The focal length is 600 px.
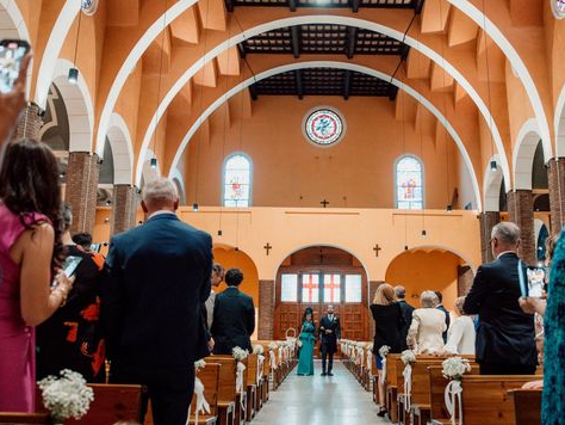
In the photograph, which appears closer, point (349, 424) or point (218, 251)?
point (349, 424)

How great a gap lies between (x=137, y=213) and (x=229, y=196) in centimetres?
483

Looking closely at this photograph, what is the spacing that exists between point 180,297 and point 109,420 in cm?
57

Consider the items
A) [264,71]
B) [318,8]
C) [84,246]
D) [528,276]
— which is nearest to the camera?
[528,276]

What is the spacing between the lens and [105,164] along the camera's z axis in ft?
52.4

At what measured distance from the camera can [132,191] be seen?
50.8 ft

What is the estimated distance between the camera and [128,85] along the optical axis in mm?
15102

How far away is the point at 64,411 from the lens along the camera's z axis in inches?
69.3

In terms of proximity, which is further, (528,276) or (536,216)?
(536,216)

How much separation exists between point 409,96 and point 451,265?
6.54m

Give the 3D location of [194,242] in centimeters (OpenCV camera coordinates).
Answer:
(-40, 14, 281)

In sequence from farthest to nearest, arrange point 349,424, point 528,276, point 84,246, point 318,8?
point 318,8 > point 349,424 > point 84,246 > point 528,276

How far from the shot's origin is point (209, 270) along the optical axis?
290 centimetres

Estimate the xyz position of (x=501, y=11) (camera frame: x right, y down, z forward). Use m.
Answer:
(4.74, -4.36, 12.75)

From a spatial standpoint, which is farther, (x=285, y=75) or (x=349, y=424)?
(x=285, y=75)

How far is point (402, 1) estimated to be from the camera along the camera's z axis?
15976 mm

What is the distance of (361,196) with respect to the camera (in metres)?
22.8

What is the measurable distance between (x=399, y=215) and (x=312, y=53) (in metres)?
6.04

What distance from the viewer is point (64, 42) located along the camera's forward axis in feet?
37.8

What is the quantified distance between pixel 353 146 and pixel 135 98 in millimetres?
9916

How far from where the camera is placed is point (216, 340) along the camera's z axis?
6619mm

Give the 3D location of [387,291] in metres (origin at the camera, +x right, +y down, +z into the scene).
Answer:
(1.39, 1.04, 7.81)

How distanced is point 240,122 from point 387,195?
6346 mm
